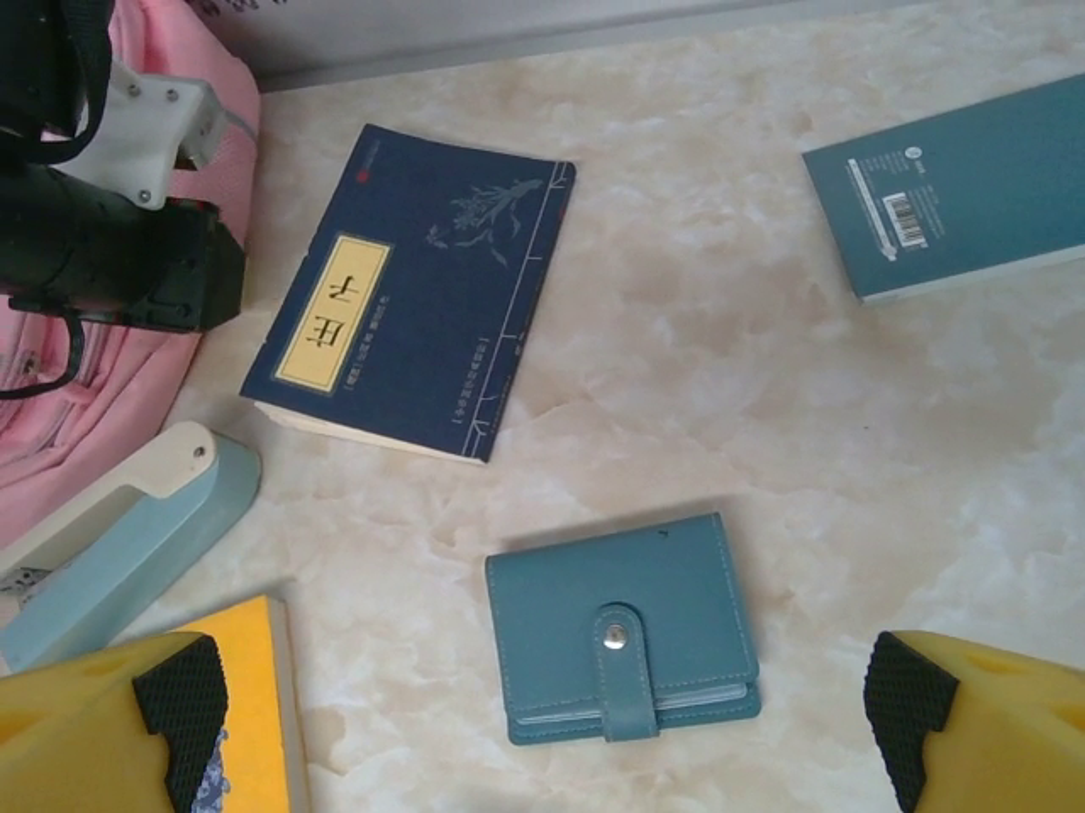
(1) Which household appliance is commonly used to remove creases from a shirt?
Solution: A clothes iron.
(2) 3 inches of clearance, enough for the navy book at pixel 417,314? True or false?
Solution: false
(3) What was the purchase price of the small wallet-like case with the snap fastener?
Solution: The price of the case cannot be determined from the photo.
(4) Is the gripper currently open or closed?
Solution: The gripper is open, with its two fingers held well apart.
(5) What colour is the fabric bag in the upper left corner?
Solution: Pink.
